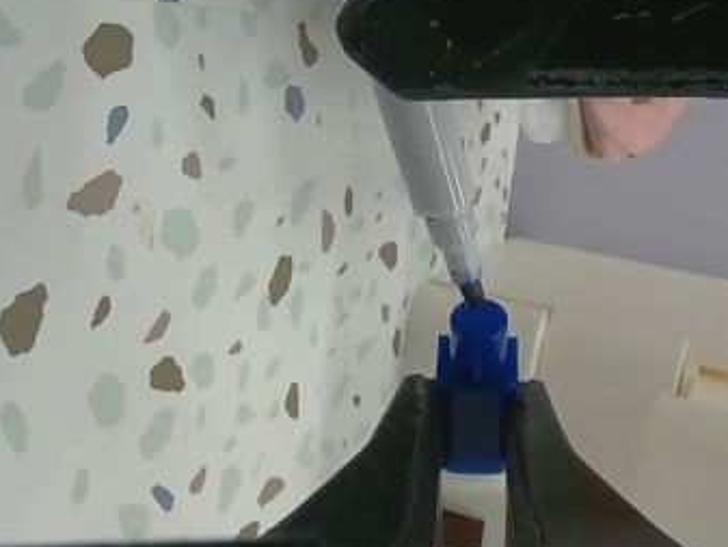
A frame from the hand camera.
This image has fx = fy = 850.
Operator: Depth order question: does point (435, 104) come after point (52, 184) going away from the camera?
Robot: nope
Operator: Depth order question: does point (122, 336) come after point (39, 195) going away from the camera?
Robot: yep
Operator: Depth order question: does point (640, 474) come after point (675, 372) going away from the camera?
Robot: nope
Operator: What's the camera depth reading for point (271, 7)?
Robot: 310 mm
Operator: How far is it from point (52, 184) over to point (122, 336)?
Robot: 57 mm
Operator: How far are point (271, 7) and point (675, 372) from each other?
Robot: 272 mm
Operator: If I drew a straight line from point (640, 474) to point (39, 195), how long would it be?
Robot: 262 mm
